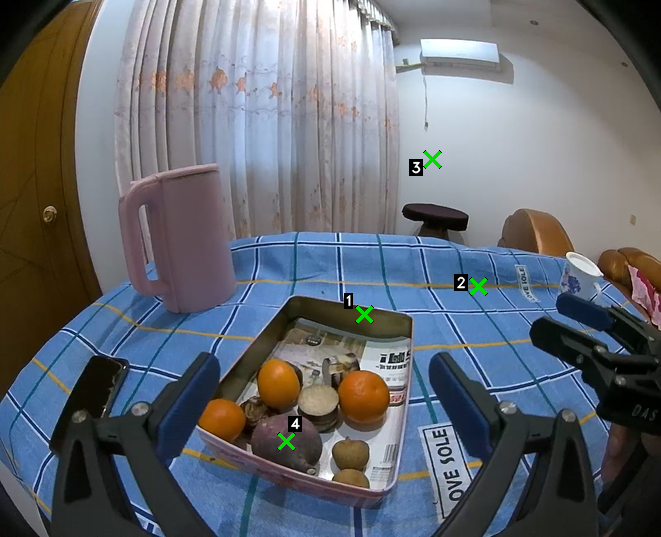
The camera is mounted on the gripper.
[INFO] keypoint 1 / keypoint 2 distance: 27.2 centimeters.
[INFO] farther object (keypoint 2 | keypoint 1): Keypoint 2.
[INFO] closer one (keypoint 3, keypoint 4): Keypoint 4.
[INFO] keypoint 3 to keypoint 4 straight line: 266.9 centimeters.
